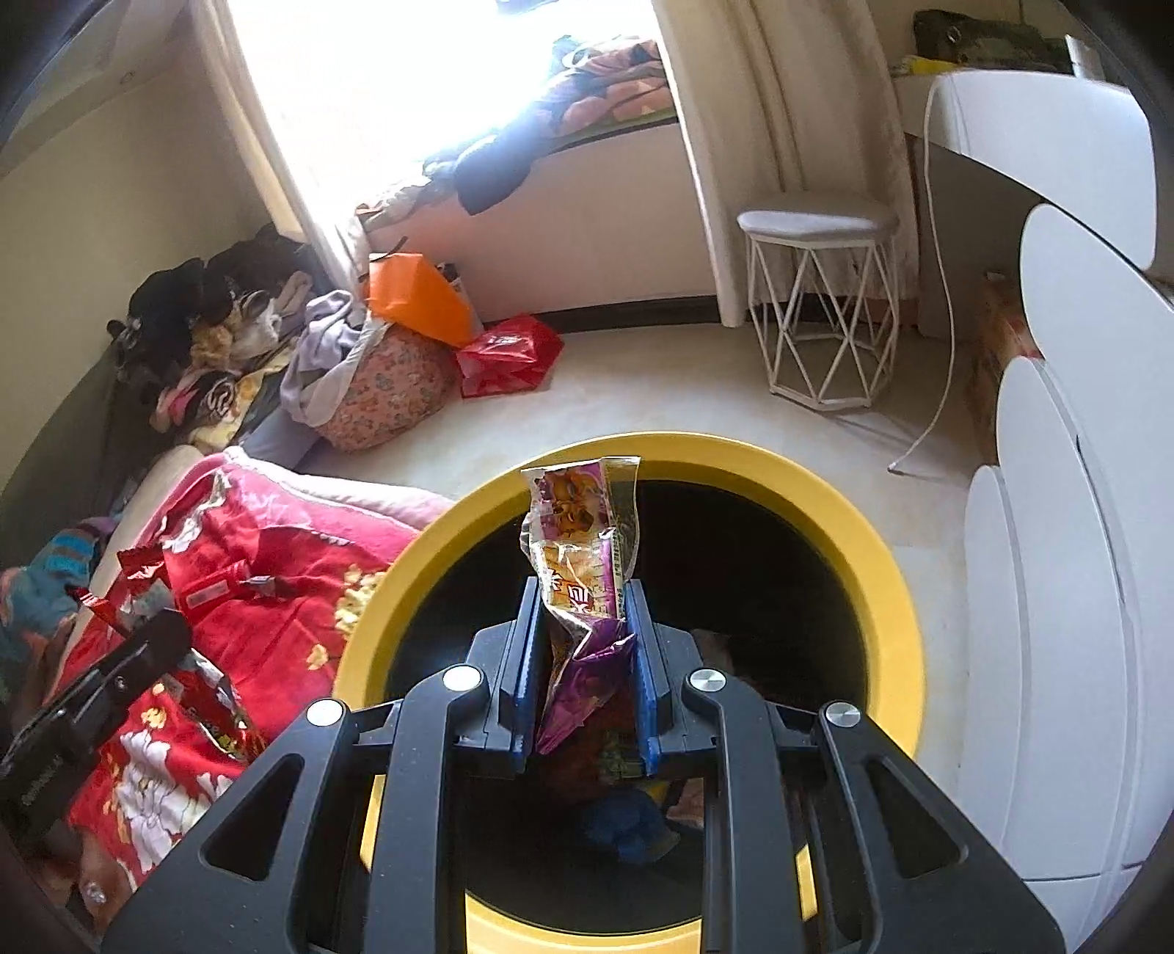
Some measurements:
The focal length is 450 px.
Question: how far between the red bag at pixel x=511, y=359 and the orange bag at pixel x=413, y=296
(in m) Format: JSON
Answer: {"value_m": 0.41}

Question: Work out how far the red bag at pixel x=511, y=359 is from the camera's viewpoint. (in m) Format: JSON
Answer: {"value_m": 1.41}

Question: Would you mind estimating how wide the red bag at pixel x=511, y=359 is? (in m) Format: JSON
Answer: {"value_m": 0.37}

